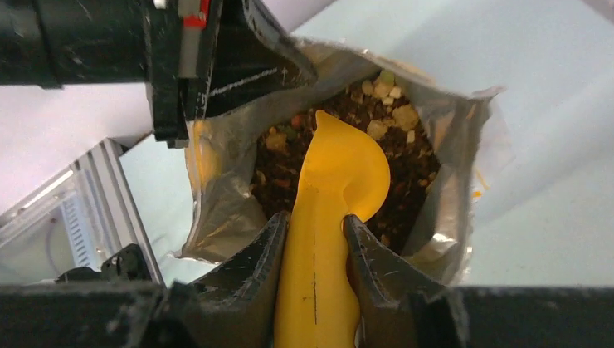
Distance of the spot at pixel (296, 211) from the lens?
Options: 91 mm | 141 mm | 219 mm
141 mm
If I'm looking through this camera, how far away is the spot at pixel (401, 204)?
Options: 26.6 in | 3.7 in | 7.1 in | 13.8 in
13.8 in
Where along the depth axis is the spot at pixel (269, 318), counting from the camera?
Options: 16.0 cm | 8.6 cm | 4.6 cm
8.6 cm
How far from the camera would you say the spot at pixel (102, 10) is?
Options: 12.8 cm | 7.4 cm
12.8 cm
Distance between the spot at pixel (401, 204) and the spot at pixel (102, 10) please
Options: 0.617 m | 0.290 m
0.290 m
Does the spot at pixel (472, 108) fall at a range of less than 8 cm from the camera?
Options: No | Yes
No
